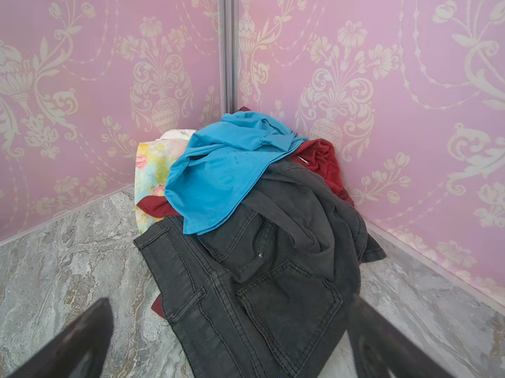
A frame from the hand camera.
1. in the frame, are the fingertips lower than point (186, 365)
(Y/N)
N
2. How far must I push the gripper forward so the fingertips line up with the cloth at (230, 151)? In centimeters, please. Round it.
34
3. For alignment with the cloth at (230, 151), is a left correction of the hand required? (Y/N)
N
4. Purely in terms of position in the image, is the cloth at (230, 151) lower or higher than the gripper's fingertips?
higher
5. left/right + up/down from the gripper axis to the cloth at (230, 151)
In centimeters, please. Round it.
1 right and 7 down
